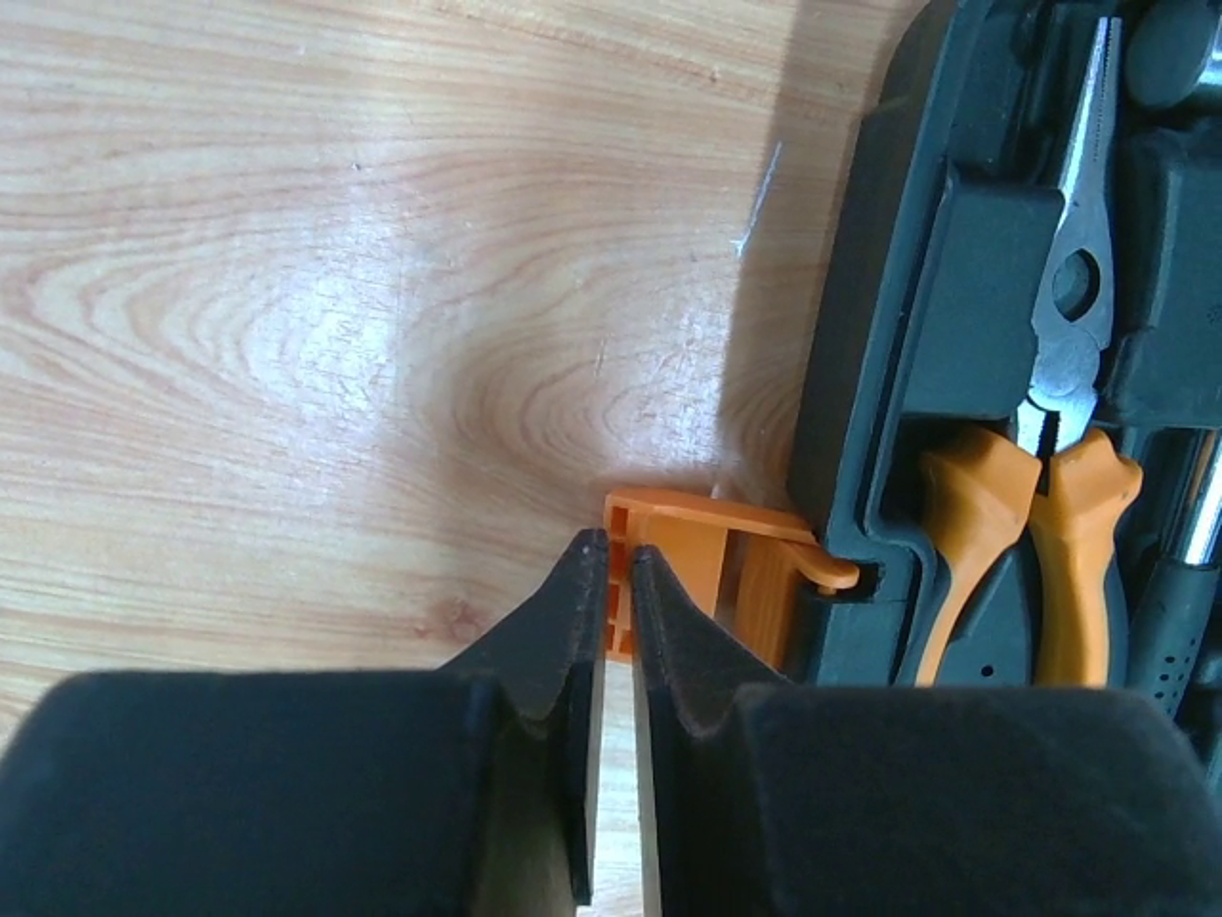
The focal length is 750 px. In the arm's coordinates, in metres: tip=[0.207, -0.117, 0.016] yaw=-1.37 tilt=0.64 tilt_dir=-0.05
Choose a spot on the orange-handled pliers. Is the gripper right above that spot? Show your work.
Orange-handled pliers: at (990, 488)
Going straight down, the gripper lands at: (612, 542)
Gap right in the image ≈ 0.066 m
Gap up in the image ≈ 0.018 m
Image right, in the arm's axes = (cos(yaw), sin(yaw)) = (cos(-1.37), sin(-1.37)) = (0.199, -0.980)
Image up, in the arm's axes = (-sin(yaw), cos(yaw)) = (0.980, 0.199)
Move = gap right × image right + gap up × image up = 0.066 × (0.199, -0.980) + 0.018 × (0.980, 0.199) = (0.031, -0.061) m
Goal = tip + move = (0.207, -0.117) + (0.031, -0.061) = (0.238, -0.178) m
Distance to move = √(0.031² + (-0.061)²) = 0.068 m
Lined up (within 0.02 m)? 0.068 ≥ 0.02, so no
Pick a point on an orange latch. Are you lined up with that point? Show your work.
Orange latch: at (690, 526)
Going straight down, the gripper lands at: (612, 542)
Gap right in the image ≈ 0.014 m
Gap up in the image ≈ 0.006 m
Image right, in the arm's axes = (cos(yaw), sin(yaw)) = (cos(-1.37), sin(-1.37)) = (0.199, -0.980)
Image up, in the arm's axes = (-sin(yaw), cos(yaw)) = (0.980, 0.199)
Move = gap right × image right + gap up × image up = 0.014 × (0.199, -0.980) + 0.006 × (0.980, 0.199) = (0.009, -0.013) m
Goal = tip + move = (0.207, -0.117) + (0.009, -0.013) = (0.216, -0.130) m
Distance to move = √(0.009² + (-0.013)²) = 0.016 m
Lined up (within 0.02 m)? 0.016 < 0.02, so yes
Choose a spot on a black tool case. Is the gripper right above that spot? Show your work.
Black tool case: at (923, 352)
Going straight down, the gripper lands at: (612, 542)
Gap right in the image ≈ 0.047 m
Gap up in the image ≈ 0.044 m
Image right, in the arm's axes = (cos(yaw), sin(yaw)) = (cos(-1.37), sin(-1.37)) = (0.199, -0.980)
Image up, in the arm's axes = (-sin(yaw), cos(yaw)) = (0.980, 0.199)
Move = gap right × image right + gap up × image up = 0.047 × (0.199, -0.980) + 0.044 × (0.980, 0.199) = (0.052, -0.037) m
Goal = tip + move = (0.207, -0.117) + (0.052, -0.037) = (0.259, -0.154) m
Distance to move = √(0.052² + (-0.037)²) = 0.064 m
Lined up (within 0.02 m)? 0.064 ≥ 0.02, so no
